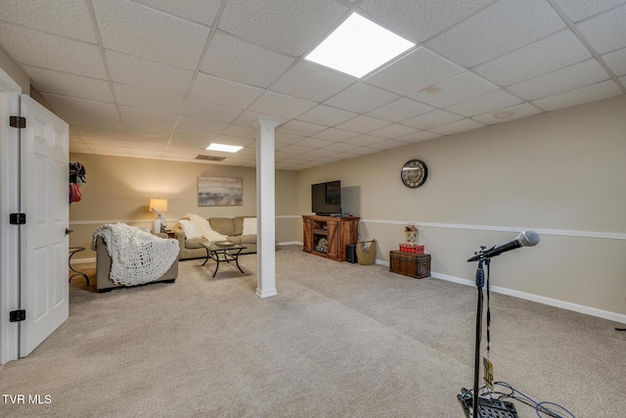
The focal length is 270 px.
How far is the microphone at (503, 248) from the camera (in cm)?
125.2
